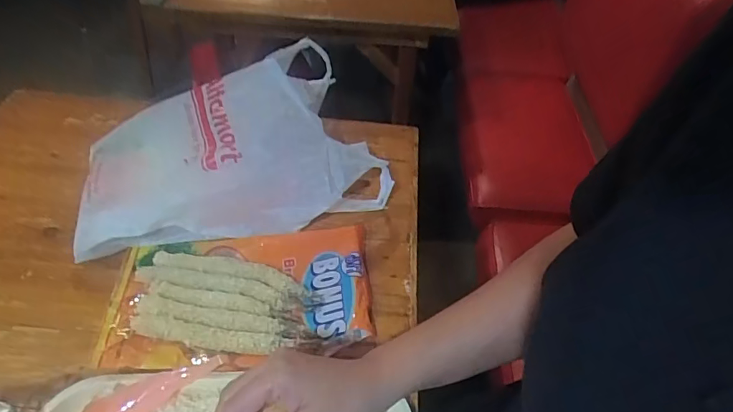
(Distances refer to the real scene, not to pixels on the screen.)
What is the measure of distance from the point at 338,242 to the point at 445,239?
3.489ft

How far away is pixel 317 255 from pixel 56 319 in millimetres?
261

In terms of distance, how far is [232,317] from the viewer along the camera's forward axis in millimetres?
458

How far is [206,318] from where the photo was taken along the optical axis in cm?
45.5

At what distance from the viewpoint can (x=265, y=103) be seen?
52.2 cm

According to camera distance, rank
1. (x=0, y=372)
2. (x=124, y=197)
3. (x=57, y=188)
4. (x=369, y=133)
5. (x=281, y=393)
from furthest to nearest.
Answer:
(x=369, y=133) > (x=57, y=188) > (x=124, y=197) > (x=0, y=372) > (x=281, y=393)

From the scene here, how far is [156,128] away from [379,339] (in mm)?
358

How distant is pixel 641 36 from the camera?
1076mm

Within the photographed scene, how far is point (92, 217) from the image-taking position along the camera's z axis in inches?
19.77

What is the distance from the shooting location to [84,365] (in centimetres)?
42.8

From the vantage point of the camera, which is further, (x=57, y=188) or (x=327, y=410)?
(x=57, y=188)

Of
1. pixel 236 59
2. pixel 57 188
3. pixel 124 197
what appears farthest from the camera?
pixel 236 59

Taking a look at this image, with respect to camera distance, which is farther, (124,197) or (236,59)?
(236,59)

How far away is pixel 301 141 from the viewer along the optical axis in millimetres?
521

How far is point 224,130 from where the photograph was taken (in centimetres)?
51.9

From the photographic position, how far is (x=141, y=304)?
45.3 centimetres

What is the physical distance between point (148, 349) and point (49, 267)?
0.169m

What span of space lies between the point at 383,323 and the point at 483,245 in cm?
51.2

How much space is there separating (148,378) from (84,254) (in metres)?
0.168

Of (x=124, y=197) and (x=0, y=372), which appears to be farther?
(x=124, y=197)

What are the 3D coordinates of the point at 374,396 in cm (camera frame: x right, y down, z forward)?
(0.5, 13.6, 34.2)

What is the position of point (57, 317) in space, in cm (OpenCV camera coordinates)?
(-30.1, 10.9, 46.7)

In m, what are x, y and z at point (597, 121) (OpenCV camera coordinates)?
(0.570, -0.208, 1.185)
